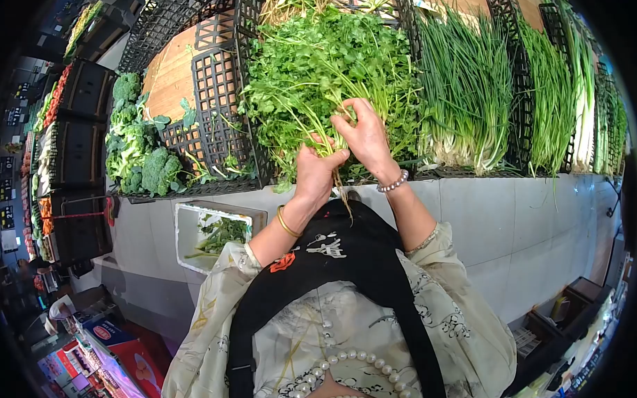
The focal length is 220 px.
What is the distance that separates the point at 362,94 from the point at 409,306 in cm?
35.5

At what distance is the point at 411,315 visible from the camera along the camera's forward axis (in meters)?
0.179

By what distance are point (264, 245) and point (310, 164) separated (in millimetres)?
151

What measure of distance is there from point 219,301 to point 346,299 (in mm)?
155

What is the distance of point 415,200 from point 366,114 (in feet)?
0.504

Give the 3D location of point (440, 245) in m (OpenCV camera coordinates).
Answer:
(0.204, 0.077, 0.310)

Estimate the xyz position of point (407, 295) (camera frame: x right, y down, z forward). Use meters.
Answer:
(0.097, 0.104, 0.201)

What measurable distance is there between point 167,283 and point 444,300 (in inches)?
86.21

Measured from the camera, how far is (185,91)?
1.545 ft

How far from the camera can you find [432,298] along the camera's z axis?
0.182 m

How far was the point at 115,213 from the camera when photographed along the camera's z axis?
1.458 m

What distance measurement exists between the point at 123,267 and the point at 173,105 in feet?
7.004

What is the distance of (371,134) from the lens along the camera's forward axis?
11.87 inches

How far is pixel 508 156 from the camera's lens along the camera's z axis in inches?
18.80

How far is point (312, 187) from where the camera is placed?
0.328 m

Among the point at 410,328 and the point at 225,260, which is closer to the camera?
the point at 410,328

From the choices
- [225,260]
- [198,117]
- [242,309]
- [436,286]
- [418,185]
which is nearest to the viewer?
[436,286]

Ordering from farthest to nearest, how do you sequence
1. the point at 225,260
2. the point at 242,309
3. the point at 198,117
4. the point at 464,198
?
the point at 464,198
the point at 198,117
the point at 225,260
the point at 242,309

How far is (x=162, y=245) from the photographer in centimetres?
150.7

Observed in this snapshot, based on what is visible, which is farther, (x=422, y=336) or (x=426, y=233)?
(x=426, y=233)

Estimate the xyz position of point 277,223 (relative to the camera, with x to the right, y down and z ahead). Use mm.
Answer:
(-66, 39, 343)

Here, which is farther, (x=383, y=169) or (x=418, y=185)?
(x=418, y=185)

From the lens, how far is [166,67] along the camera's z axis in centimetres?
43.3
